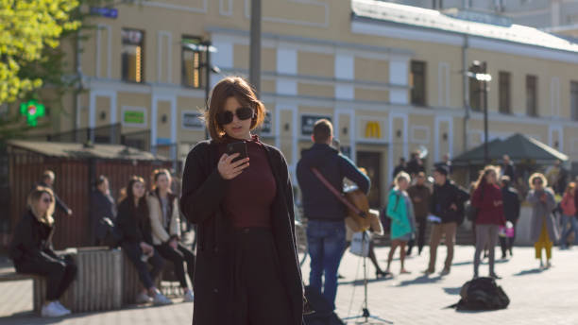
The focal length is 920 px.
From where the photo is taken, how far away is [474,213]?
14242 mm

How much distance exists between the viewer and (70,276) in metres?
10.8

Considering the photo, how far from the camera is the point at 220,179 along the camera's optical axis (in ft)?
14.1

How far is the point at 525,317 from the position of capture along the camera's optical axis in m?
9.85

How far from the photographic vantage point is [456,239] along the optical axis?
27125 millimetres

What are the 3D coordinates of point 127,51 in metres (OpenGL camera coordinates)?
(-5.36, 3.70, -30.66)

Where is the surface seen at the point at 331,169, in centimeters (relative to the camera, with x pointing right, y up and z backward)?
(43, -7, -929)

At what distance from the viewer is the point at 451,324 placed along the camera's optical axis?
952 cm

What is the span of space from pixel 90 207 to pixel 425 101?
21384 millimetres

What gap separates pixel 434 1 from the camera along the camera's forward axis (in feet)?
200

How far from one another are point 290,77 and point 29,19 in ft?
48.9

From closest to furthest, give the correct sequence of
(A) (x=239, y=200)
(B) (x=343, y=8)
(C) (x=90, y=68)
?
(A) (x=239, y=200)
(C) (x=90, y=68)
(B) (x=343, y=8)

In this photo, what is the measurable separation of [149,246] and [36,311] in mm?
1628

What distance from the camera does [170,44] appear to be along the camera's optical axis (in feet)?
103

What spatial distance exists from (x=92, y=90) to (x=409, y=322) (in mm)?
21550

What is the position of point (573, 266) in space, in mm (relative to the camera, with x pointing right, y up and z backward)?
(5443, -1995, -17594)

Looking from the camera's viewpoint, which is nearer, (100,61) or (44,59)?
(44,59)

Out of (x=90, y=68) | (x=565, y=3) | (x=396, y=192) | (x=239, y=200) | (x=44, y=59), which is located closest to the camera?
(x=239, y=200)

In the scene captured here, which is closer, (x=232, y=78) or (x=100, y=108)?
(x=232, y=78)

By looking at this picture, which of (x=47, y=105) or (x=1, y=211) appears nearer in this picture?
(x=1, y=211)

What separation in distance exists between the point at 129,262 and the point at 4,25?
32.6ft

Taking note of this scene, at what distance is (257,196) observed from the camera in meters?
4.42

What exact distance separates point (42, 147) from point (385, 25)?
64.3 feet
